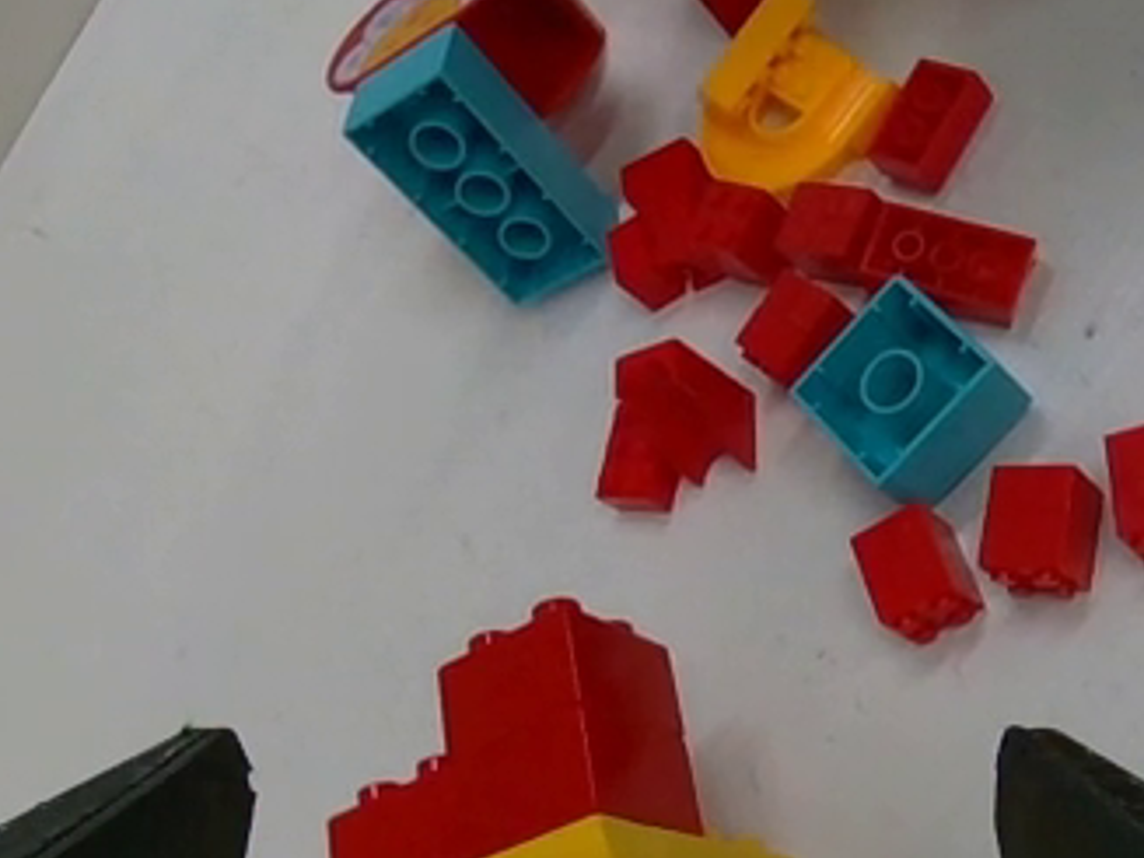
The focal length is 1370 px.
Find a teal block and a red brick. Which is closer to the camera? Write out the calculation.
Teal block: at (911, 386), depth: about 26.7 cm
Red brick: at (551, 730), depth: about 23.2 cm
Depths: 23.2 < 26.7
Closer to the camera: red brick
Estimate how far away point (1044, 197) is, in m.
0.28
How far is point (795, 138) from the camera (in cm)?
30.8
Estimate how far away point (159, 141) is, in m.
0.50
